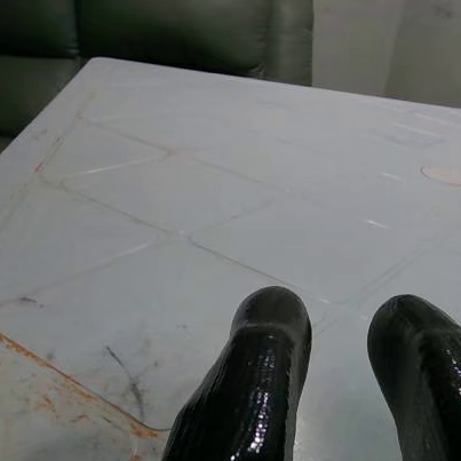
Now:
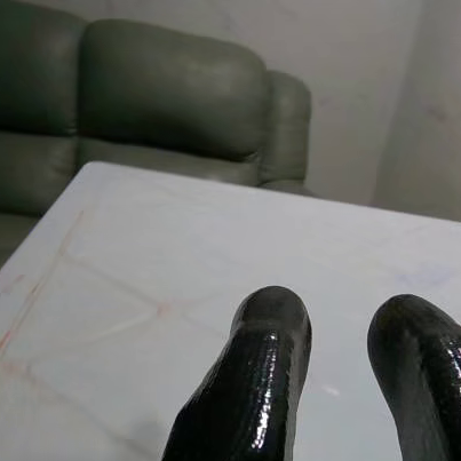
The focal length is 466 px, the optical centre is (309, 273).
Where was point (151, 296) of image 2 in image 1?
[158, 146]
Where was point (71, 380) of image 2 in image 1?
[92, 189]
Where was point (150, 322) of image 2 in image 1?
[157, 160]
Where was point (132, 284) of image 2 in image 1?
[140, 138]
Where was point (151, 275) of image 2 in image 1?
[157, 133]
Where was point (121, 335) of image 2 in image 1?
[133, 167]
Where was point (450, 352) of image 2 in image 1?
on the gripper
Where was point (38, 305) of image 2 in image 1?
[58, 147]
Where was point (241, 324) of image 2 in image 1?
on the gripper
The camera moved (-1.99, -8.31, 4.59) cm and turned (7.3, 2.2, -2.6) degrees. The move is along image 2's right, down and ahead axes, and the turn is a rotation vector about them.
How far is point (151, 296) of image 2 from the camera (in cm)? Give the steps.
Same point in image 1: (158, 146)
Lens distortion: small
Corrected for the turn = (158, 146) rotated by (-7.3, -2.2, 2.6) degrees = (147, 200)
Disparity in y = 200 − 296 = -96 px
Pixels from centre = 200 − 273 = -73 px
Depth = (focal length × move down − pixels from centre × move ahead) ÷ disparity = (466 × (-8.31) − (-73) × 4.59) ÷ (-96) = (-3872.46 − (-335.07)) ÷ (-96) = -3537.39 ÷ (-96) = 36.8 cm
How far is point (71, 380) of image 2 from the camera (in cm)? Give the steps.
Same point in image 1: (92, 189)
Lens distortion: small
Corrected for the turn = (92, 189) rotated by (-7.3, -2.2, 2.6) degrees = (76, 238)
Disparity in y = 238 − 380 = -142 px
Pixels from centre = 238 − 273 = -35 px
Depth = (focal length × move down − pixels from centre × move ahead) ÷ disparity = (466 × (-8.31) − (-35) × 4.59) ÷ (-142) = (-3872.46 − (-160.65)) ÷ (-142) = -3711.81 ÷ (-142) = 26.1 cm
